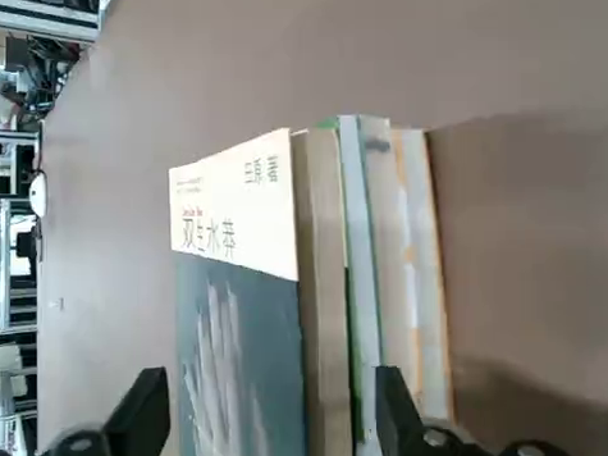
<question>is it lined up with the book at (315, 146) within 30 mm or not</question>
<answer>no</answer>
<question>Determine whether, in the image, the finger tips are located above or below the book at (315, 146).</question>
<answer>In the image, the finger tips are below the book at (315, 146).</answer>
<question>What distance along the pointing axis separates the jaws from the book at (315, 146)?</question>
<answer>1.9 cm ahead.</answer>
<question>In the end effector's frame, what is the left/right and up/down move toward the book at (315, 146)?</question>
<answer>The gripper should go 1.3 cm to the right and 7.3 cm up.</answer>
